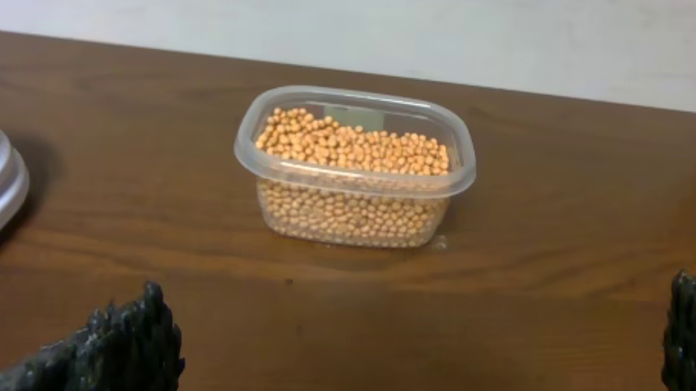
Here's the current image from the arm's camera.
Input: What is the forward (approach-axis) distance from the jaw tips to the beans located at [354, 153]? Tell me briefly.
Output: Still 254 mm.
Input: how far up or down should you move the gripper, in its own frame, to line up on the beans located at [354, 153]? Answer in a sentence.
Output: It's 74 mm down in the gripper's frame.
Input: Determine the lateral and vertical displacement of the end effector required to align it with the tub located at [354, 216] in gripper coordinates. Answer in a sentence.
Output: It's 38 mm to the left and 98 mm down.
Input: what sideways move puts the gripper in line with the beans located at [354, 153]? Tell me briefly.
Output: Around 42 mm to the left.
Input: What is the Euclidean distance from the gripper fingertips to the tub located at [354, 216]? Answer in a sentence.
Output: The gap is 232 mm.
